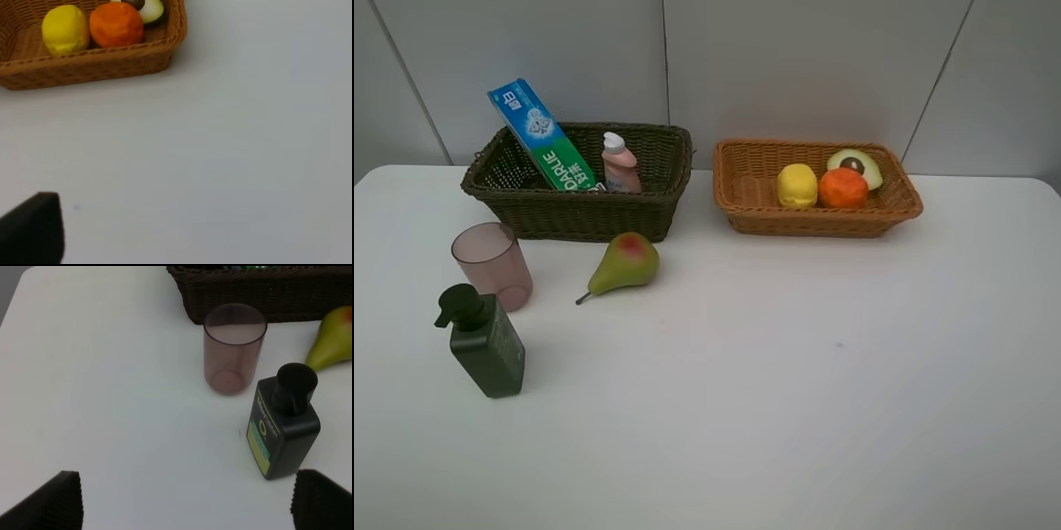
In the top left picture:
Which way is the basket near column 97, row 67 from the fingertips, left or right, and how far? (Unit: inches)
left: 6
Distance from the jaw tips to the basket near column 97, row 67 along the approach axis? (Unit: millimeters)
397
